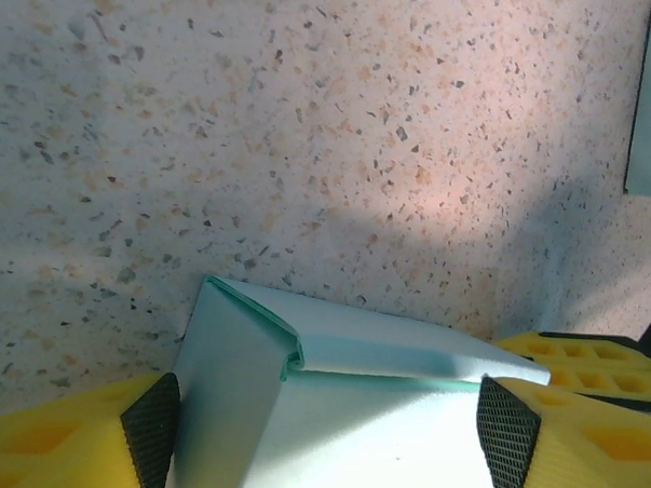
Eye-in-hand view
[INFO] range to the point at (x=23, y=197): 3.0in
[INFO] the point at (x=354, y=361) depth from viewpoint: 3.1in
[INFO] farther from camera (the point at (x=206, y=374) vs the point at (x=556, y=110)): The point at (x=556, y=110)
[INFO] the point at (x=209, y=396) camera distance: 3.4in
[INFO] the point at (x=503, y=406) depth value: 3.2in
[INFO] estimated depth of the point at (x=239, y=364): 3.2in
